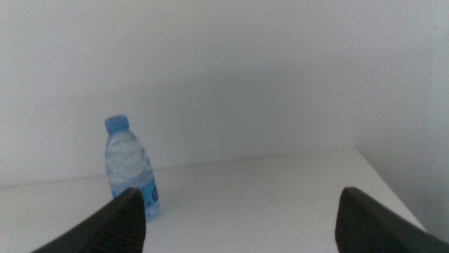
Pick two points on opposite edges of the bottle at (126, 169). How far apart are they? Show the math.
Physical size ≈ 6.5 cm
Opposite edges: (107, 175), (150, 164)
Apparent size = √((150 - 107)² + (175 - 164)²) = 44 px
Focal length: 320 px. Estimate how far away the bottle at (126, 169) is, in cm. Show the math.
Distance = focal length × physical size / apparent size = 320 × 6.5 / 44 = 47.3 cm
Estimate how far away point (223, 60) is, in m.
0.59
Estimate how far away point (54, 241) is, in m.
0.08
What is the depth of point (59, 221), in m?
0.53
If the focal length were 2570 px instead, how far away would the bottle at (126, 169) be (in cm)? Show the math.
Distance = focal length × physical size / apparent size = 2570 × 6.5 / 44 = 379.7 cm
